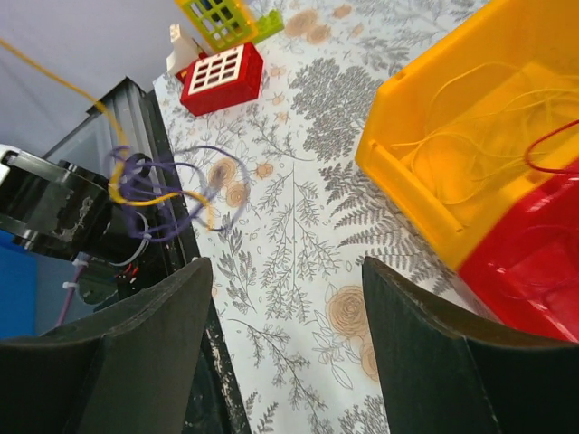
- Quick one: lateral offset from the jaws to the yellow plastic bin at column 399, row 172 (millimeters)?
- right: 79mm
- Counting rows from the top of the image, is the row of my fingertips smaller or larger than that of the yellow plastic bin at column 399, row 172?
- larger
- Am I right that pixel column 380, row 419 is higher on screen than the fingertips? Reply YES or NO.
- NO
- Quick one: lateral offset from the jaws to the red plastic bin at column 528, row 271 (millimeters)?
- right: 156mm
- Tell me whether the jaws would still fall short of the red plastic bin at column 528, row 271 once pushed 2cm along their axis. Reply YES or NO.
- YES
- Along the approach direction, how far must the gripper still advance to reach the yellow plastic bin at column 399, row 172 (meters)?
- roughly 0.109m
